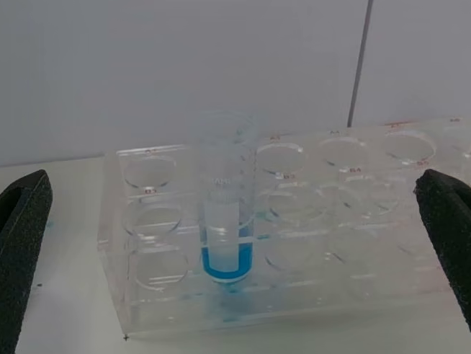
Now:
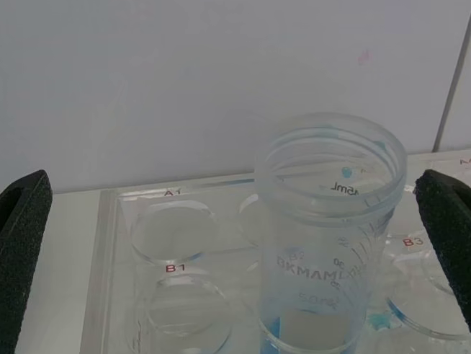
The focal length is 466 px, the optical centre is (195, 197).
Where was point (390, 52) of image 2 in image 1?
[308, 51]
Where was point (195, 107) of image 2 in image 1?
[169, 87]
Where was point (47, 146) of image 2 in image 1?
[61, 113]
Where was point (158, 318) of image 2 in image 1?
[140, 225]
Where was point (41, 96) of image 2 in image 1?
[58, 76]
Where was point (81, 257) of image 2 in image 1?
[85, 193]
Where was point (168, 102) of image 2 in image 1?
[150, 82]
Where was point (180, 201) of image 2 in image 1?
[157, 153]
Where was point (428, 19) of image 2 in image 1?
[332, 29]
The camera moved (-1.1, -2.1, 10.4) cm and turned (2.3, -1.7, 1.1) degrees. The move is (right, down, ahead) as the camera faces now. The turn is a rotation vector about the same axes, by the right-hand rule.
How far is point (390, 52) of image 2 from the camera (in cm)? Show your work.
Same point in image 1: (308, 51)
Lens distortion: small
With the camera's turn undone = (308, 51) rotated by (-2.3, 1.7, -1.1) degrees = (319, 68)
Disparity in x = 319 − 390 = -71 px
Pixels from centre = 319 − 195 = 124 px
Depth = (focal length × move right − pixels from centre × move ahead) / disparity = (466 × (-1.1) − 124 × 10.4) / (-71) = (-512.6 − 1289.6) / (-71) = -1802.2 / (-71) = 25.4 cm
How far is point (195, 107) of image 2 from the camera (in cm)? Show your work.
Same point in image 1: (169, 87)
Lens distortion: small
With the camera's turn undone = (169, 87) rotated by (-2.3, 1.7, -1.1) degrees = (181, 107)
Disparity in x = 181 − 195 = -14 px
Pixels from centre = 181 − 195 = -14 px
Depth = (focal length × move right − pixels from centre × move ahead) / disparity = (466 × (-1.1) − (-14) × 10.4) / (-14) = (-512.6 − (-145.6)) / (-14) = -367 / (-14) = 26.2 cm
